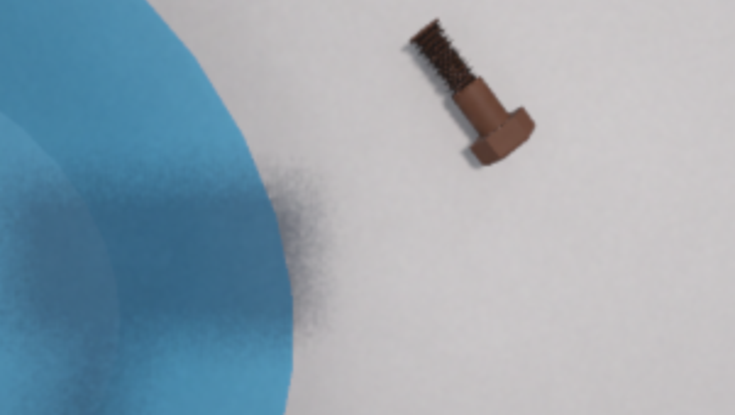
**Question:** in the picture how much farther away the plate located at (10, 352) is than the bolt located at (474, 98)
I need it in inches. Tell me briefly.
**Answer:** The plate located at (10, 352) is 1.1 inches farther back.

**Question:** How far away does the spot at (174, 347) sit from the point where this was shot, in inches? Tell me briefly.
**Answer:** The spot at (174, 347) sits about 7.0 inches away.

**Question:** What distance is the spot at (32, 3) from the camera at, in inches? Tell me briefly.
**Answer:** Close to 6.3 inches.

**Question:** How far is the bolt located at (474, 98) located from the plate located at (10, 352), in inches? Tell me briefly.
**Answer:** approx 5.3 inches

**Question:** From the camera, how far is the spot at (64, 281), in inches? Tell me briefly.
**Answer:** Roughly 7.2 inches.

